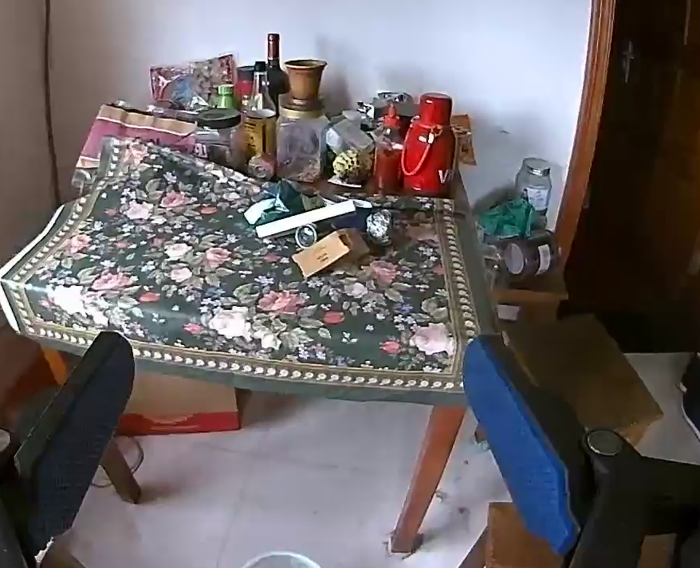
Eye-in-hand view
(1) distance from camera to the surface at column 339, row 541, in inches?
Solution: Looks like 42.1in.
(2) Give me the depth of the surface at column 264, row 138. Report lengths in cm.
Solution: Close to 100.7cm.
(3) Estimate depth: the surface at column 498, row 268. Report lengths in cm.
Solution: The depth is 117.5cm.
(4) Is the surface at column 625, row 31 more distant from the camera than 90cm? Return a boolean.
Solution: true
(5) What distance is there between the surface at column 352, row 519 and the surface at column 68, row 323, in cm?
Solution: Around 82.3cm.
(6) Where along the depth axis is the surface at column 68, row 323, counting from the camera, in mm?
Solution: I'd estimate 662mm.
